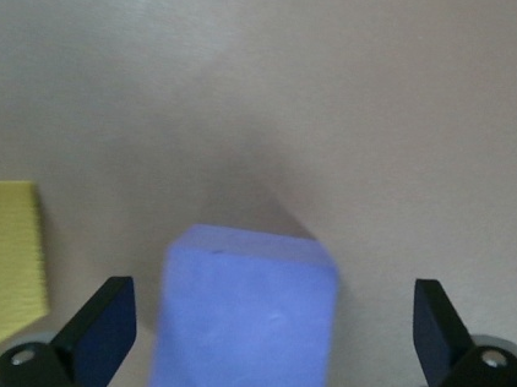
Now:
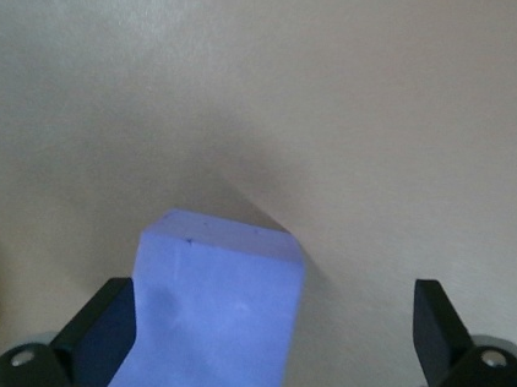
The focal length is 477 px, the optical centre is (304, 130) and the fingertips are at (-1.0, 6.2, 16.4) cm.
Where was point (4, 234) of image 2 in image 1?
[62, 222]
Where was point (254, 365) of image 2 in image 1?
[297, 377]
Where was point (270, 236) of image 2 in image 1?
[298, 245]
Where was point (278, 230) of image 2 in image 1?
[307, 239]
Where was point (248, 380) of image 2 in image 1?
out of view
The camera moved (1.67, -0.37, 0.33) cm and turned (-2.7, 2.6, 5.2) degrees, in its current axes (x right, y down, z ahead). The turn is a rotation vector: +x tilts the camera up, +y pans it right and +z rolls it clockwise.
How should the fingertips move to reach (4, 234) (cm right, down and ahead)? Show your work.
In image 1: (62, 222)
Lens distortion: small
Corrected for the turn = (62, 222) rotated by (2.7, -2.6, -5.2) degrees = (45, 224)
Disparity in x = 45 - 4 = 41 px
Pixels from centre = 45 - 304 = -259 px
Depth = (focal length * move right - pixels from centre * move ahead) / disparity = (477 * 1.67 - (-259) * 0.33) / 41 = (796.59 - (-85.47)) / 41 = 882.06 / 41 = 21.5 cm
Right of the camera: about -13.7 cm
Down from the camera: about 4.8 cm
Offset = (right, down, depth) - fingertips = (-13.7, 4.8, 21.5) - (-1.0, 6.2, 16.4) = (-12.7, -1.4, 5.1) cm
Between the fingers? no
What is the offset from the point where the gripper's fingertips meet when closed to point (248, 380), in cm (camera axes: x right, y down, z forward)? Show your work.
In image 1: out of view, so can't triangulate
Depth by eye: about 16.7 cm
Right of the camera: about -2.0 cm
Down from the camera: about 8.9 cm
Offset = (right, down, depth) - fingertips = (-2.0, 8.9, 16.7) - (-1.0, 6.2, 16.4) = (-1.0, 2.7, 0.3) cm
Between the fingers? no
